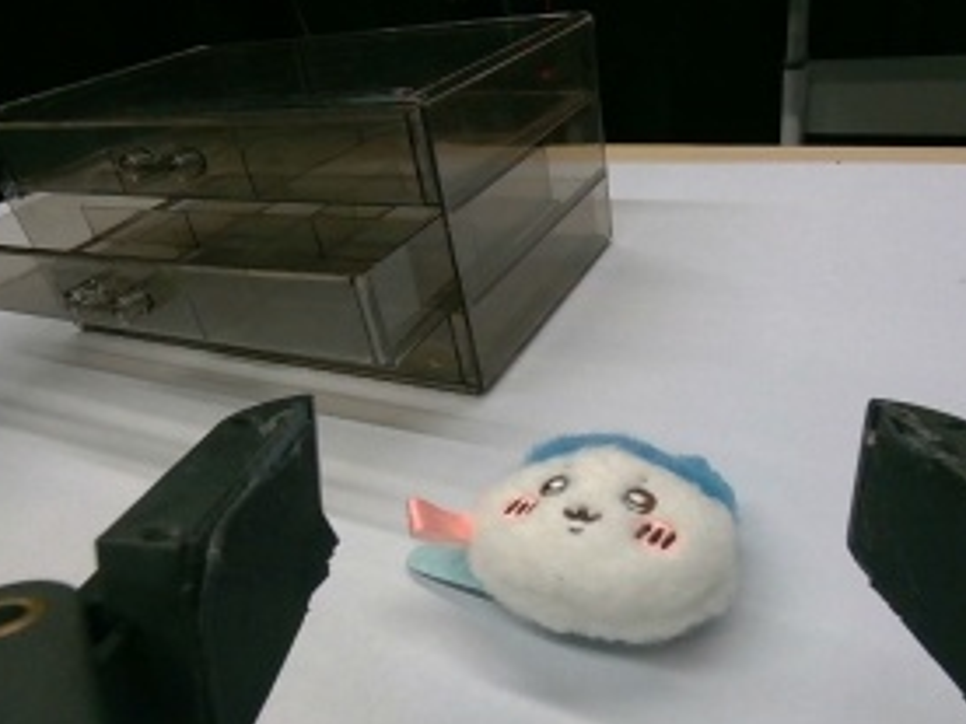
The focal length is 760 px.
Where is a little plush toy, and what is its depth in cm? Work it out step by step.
Location: (596, 540)
Edge pixels: (418, 538), (733, 538)
Apparent size = 733 − 418 = 315 px
Real size ≈ 7.5 cm
Depth = focal length × real size / apparent size = 760 × 7.5 / 315 = 18.1 cm
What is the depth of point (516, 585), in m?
0.171
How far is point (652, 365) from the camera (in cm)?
27.3
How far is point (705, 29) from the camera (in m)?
1.575
